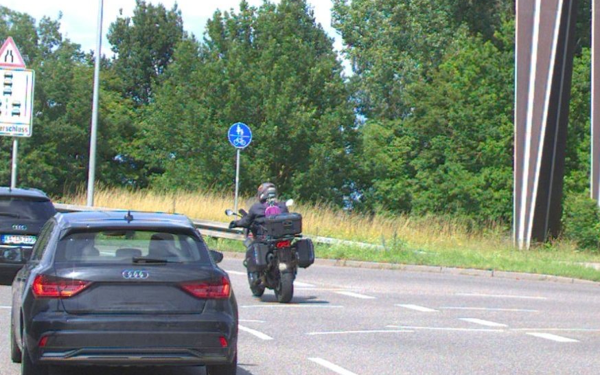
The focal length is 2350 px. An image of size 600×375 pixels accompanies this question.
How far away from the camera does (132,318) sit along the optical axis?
17.9 metres

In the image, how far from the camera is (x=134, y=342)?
17924 mm

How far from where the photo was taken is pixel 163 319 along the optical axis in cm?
1795

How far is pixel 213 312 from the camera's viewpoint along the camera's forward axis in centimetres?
1806

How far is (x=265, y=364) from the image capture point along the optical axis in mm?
21757

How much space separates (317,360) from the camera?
22403 mm

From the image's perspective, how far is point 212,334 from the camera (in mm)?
18077

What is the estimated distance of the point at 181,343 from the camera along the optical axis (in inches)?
708

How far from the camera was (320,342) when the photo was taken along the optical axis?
25061 mm
